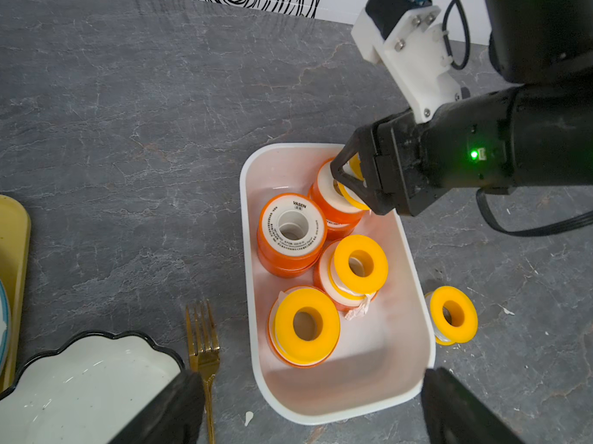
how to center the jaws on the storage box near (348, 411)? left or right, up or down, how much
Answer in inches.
It needs 1.1 inches to the right and 5.5 inches down.
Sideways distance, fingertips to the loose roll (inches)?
Roughly 6.9 inches to the right for the loose roll.
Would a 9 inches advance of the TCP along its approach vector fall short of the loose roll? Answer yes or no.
no
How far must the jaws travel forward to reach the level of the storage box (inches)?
It's 2.9 inches.
